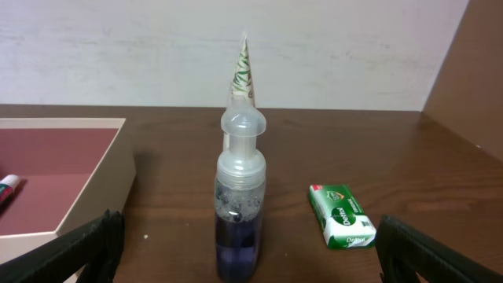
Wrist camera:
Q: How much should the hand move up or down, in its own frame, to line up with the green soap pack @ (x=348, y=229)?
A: 5.3 inches down.
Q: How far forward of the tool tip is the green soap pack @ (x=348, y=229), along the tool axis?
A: ~5.7 inches.
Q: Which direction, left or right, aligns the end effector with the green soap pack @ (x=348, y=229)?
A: Right.
